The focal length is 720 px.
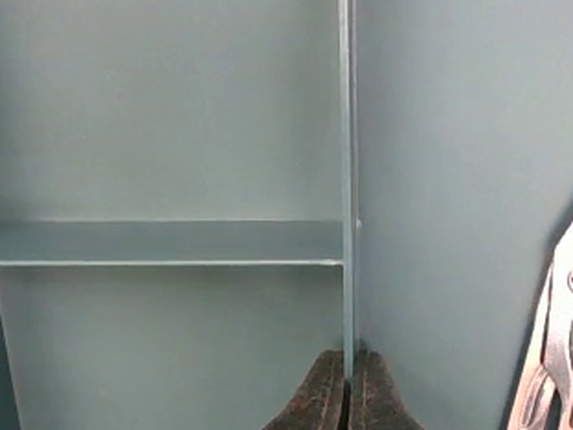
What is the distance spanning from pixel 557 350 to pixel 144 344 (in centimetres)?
8.4

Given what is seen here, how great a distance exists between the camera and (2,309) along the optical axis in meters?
0.146

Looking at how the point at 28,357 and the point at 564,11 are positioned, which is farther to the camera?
the point at 28,357

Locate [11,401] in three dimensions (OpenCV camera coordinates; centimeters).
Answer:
(-5.5, 3.8, 15.1)

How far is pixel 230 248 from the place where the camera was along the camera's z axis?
4.82 inches

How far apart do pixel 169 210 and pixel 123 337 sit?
29mm

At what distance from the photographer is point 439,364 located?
0.145 meters

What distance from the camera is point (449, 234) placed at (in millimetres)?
138

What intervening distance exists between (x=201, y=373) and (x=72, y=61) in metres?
0.063

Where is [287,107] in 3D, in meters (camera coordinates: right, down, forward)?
(0.000, -0.019, 0.132)

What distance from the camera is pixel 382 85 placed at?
0.433ft

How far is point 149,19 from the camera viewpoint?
13.0 cm

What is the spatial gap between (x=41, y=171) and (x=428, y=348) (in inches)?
3.18

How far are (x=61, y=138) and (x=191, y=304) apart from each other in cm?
3.8

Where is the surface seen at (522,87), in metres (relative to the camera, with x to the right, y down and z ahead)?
(0.043, -0.024, 0.131)

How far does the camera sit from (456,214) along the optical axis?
137 millimetres

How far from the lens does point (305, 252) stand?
0.119m

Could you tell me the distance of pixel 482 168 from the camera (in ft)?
0.441
